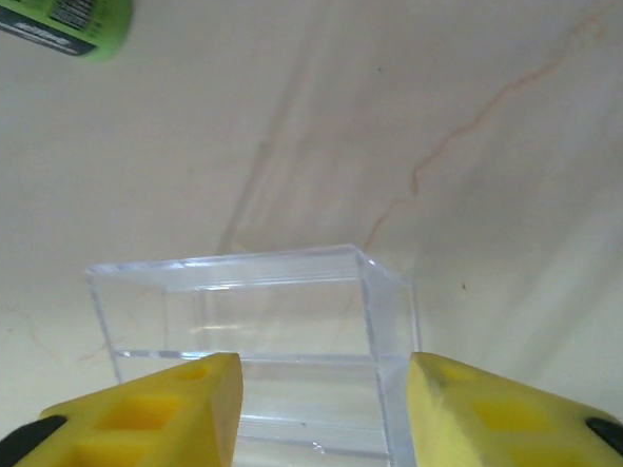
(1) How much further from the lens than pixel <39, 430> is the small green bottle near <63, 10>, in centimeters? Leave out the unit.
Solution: 11.9
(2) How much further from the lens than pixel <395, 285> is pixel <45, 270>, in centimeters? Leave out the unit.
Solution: 7.7
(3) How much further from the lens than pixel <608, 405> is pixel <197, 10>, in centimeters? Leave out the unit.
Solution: 5.0
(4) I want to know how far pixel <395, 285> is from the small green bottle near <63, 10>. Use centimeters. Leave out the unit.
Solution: 18.7
